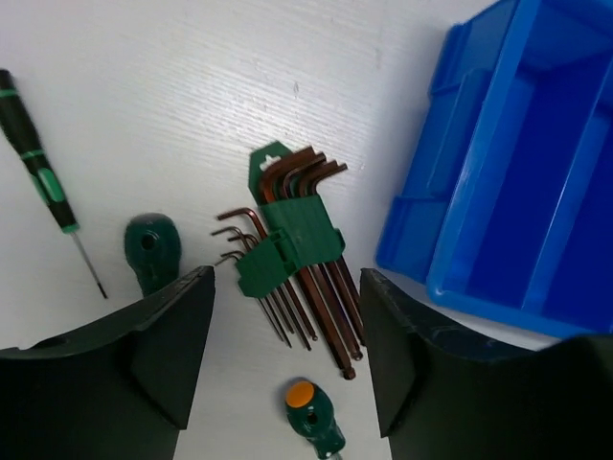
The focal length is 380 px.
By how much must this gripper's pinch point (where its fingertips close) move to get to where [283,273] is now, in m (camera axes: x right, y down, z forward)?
(-0.006, 0.011, 0.109)

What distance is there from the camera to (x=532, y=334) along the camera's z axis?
335 mm

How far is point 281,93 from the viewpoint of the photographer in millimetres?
257

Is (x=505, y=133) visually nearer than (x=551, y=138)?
No

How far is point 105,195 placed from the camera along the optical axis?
0.796ft

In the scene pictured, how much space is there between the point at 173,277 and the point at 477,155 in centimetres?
19.5

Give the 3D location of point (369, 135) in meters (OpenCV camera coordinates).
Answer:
(0.051, -0.072, 0.275)

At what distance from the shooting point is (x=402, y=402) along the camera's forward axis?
8.8 centimetres

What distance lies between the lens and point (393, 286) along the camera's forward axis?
0.396ft

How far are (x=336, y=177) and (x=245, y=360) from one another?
15.1 centimetres

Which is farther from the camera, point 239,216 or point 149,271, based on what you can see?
point 239,216

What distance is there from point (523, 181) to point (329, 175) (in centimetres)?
14.3

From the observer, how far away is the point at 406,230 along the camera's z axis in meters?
0.252

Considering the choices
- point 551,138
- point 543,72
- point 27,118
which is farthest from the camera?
point 543,72

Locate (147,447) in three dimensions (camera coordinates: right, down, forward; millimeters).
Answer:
(-36, 51, 89)

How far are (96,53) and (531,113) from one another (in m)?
0.308

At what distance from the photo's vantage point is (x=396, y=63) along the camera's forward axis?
0.272 meters

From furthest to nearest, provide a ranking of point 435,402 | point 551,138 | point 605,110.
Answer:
point 605,110, point 551,138, point 435,402

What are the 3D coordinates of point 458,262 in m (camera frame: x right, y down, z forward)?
(0.126, 0.023, 0.298)

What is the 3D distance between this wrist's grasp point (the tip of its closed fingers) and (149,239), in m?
0.114

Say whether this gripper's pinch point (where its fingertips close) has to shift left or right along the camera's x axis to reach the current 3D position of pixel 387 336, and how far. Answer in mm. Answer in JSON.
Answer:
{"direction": "right", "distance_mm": 30}

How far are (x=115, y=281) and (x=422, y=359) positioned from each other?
0.757ft

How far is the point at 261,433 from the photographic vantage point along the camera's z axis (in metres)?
0.291

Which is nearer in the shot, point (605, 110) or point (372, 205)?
point (372, 205)

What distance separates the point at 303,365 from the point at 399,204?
142 millimetres

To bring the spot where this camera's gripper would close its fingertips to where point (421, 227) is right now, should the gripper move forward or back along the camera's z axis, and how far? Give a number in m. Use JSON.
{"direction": "forward", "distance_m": 0.083}

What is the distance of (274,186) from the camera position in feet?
0.845
